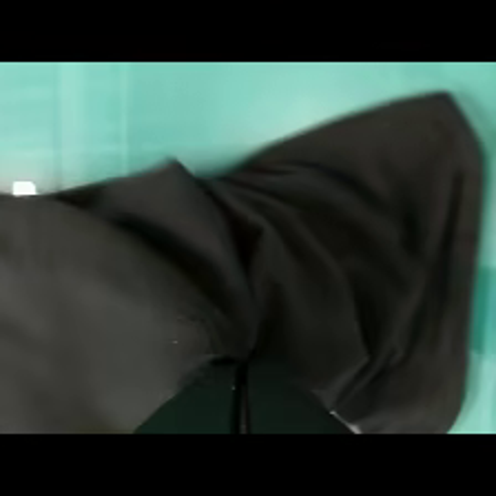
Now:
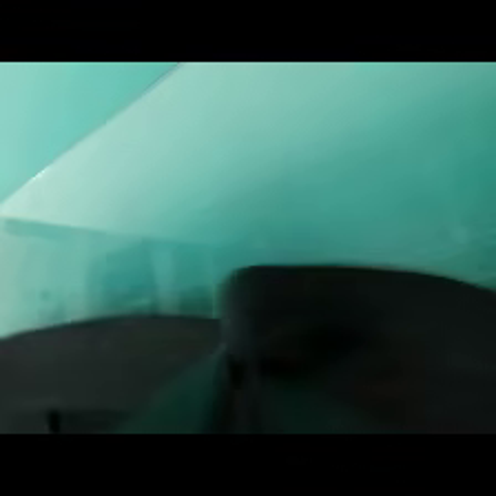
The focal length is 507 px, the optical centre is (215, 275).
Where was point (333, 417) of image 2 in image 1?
on the gripper
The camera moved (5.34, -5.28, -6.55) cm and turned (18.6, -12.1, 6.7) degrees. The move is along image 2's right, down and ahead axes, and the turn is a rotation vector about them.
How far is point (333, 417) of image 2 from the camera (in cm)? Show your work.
Match in image 1: it moves with the camera, so can't triangulate
Estimated depth ~ 11.2 cm
